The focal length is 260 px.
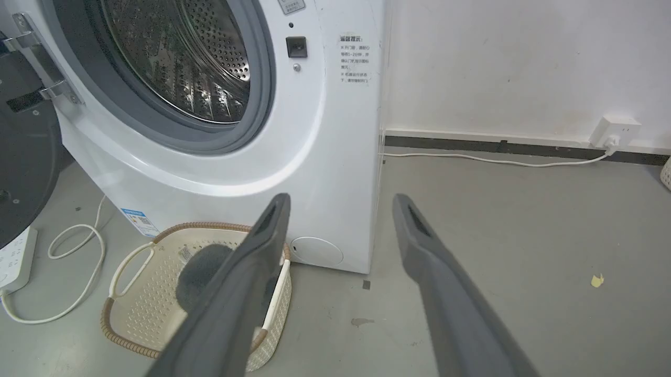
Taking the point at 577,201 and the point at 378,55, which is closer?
the point at 378,55

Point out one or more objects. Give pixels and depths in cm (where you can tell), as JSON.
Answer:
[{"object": "power strip", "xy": [15, 262]}, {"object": "basket", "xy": [152, 293], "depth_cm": 50.5}]

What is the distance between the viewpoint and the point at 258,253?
0.264 ft

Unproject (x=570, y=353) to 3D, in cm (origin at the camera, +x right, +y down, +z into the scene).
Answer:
(43.8, 31.1, 44.7)

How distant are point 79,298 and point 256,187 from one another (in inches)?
22.33

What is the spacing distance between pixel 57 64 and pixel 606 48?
3.840 ft

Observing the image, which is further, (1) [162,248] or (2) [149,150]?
(1) [162,248]

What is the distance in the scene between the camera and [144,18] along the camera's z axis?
1.377 feet

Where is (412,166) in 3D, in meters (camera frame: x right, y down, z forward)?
(0.265, -0.067, 0.868)

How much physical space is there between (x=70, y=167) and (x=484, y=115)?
5.231ft

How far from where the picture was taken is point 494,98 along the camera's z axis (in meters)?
0.759

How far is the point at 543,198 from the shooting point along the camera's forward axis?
71.5 centimetres

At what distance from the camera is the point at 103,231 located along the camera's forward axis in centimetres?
74.6

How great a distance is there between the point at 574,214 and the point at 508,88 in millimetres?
393

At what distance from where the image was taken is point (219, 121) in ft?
1.648

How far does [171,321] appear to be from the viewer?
1.752 feet

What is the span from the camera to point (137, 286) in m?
0.475

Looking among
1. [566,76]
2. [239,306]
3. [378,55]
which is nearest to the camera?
[239,306]
